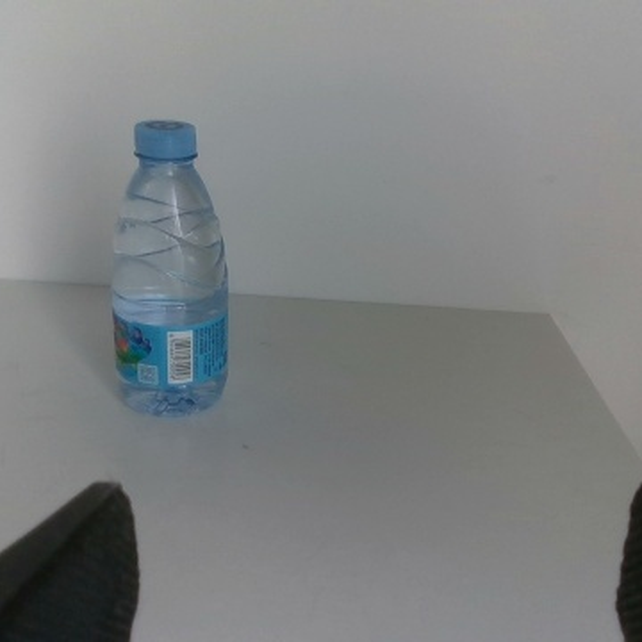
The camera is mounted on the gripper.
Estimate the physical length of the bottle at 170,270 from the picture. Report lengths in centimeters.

About 17.1 centimeters.

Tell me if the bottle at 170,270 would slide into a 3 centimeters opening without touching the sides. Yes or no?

No.

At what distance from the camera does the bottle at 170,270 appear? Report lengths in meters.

About 0.459 meters.

